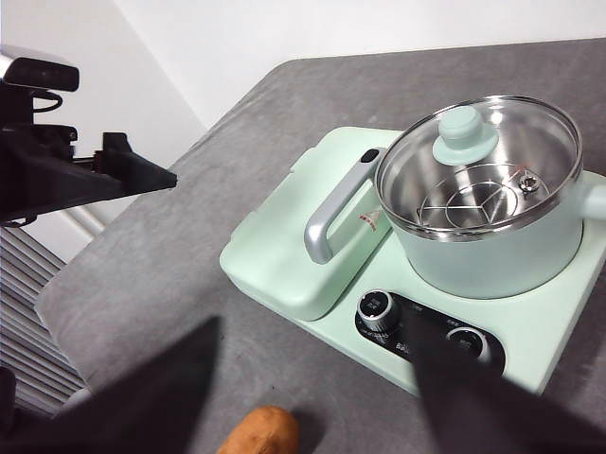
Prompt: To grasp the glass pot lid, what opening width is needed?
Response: 10.3 centimetres

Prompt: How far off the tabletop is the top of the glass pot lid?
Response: 18.5 centimetres

